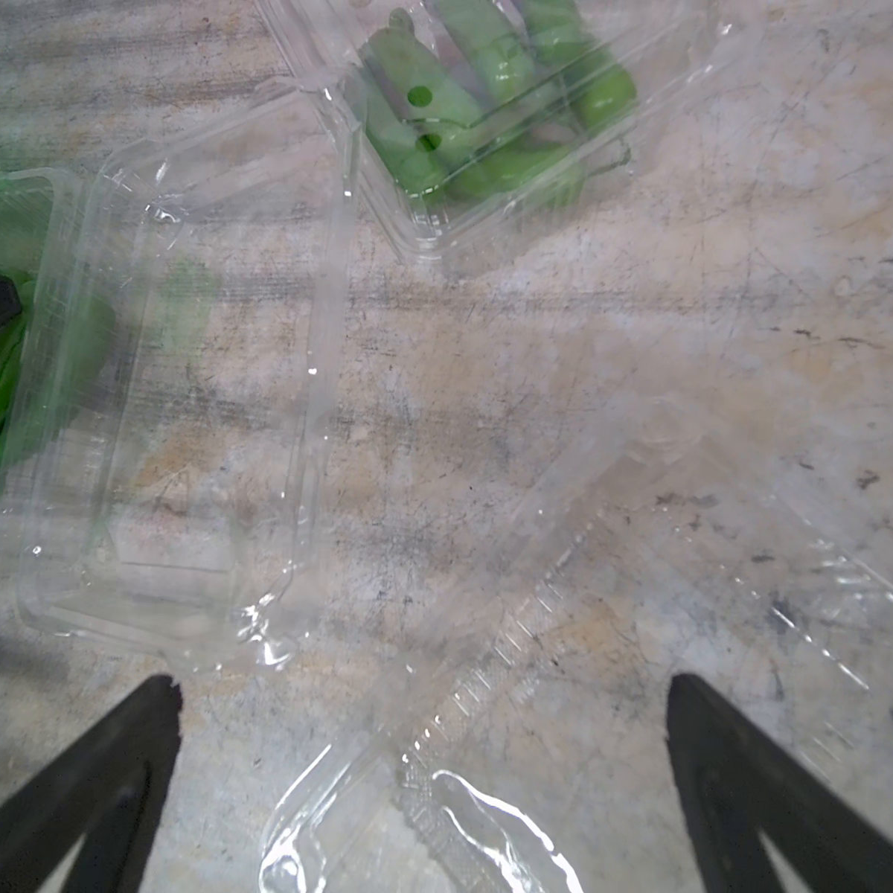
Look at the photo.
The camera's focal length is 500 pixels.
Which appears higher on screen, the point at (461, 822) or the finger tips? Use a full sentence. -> The finger tips are higher in the image.
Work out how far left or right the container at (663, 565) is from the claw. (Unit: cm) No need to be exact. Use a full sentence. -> The horizontal offset in the image from the tool tip to the container at (663, 565) is 9 cm right.
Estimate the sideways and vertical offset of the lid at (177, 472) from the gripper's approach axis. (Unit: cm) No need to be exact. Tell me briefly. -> Shift 12 cm left and 3 cm down.
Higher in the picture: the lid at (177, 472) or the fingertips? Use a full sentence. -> In the picture, the lid at (177, 472) appears higher than the fingertips.
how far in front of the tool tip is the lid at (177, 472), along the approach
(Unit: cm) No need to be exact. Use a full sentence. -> The axial distance from the jaws to the lid at (177, 472) is 14 cm.
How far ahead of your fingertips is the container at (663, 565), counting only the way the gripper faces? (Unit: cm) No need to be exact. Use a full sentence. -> For the fingertips to be even with the container at (663, 565), the arm must advance 8 cm.
